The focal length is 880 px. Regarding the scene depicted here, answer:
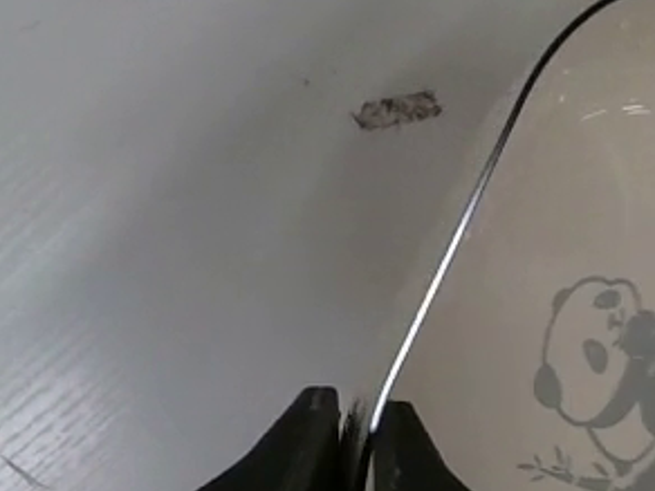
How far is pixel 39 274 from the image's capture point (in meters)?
0.290

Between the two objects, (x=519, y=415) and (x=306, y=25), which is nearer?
(x=519, y=415)

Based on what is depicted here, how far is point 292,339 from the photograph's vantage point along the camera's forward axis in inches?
11.95

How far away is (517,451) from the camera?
0.175 metres

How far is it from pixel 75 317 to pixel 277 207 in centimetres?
7.5

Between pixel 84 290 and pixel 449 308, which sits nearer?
pixel 449 308

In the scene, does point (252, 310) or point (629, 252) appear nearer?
point (629, 252)

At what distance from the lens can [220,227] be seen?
0.984ft

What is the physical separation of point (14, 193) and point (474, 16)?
16.7 centimetres

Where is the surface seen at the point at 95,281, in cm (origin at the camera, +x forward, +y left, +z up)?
(29.3, 7.5, -1.2)

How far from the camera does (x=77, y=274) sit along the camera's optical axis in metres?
0.292

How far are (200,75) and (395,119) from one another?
6.8cm

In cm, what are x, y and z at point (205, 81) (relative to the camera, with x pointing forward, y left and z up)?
(30.0, 4.0, 5.4)

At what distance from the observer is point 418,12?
312 mm

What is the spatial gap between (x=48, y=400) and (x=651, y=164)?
0.203 metres

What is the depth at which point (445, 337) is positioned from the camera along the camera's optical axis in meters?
0.172

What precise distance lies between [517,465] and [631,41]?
9.0cm

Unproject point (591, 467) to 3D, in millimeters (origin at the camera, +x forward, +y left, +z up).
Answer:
(181, -56, -47)

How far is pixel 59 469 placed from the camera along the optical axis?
29.0cm

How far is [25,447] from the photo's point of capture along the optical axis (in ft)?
0.947

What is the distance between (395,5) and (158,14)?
0.263 feet
